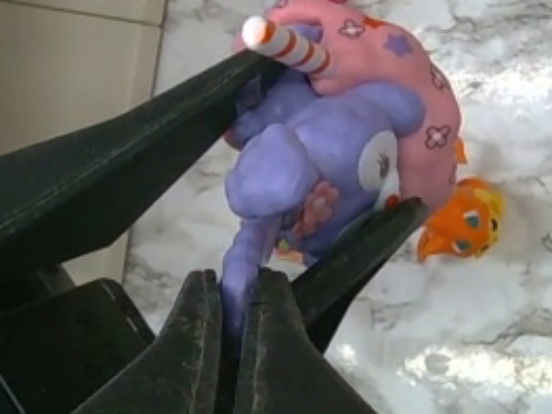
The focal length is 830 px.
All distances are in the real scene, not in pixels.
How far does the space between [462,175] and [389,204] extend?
0.320m

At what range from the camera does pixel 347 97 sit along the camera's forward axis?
175mm

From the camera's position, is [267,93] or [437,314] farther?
[437,314]

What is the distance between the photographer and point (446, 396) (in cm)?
50.4

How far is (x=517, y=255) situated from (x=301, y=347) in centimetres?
39.4

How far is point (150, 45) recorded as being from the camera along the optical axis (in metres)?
0.610

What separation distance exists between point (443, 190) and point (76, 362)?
0.091 m

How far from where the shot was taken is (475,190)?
448 mm

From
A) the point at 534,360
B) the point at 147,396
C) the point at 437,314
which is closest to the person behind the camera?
the point at 147,396

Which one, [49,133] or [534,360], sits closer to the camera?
[534,360]

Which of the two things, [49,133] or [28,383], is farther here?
[49,133]

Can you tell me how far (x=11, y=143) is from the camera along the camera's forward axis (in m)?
0.687

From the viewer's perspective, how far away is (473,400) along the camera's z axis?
0.494 m

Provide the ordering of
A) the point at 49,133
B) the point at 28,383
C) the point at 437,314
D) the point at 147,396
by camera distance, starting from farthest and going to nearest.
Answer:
the point at 49,133 → the point at 437,314 → the point at 28,383 → the point at 147,396

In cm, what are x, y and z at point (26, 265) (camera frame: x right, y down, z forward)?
(-5.1, 1.2, 16.7)

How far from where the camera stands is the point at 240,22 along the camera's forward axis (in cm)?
57.8

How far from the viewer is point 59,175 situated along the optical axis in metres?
0.162

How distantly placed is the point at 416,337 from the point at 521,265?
3.21 inches

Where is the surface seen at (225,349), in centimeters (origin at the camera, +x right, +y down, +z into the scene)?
(-0.7, 1.9, 10.9)

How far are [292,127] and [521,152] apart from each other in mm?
332

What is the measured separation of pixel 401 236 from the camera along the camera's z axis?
181 mm

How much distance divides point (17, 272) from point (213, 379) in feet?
0.281

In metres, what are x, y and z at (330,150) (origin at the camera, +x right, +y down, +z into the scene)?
(0.011, -0.011, 0.165)
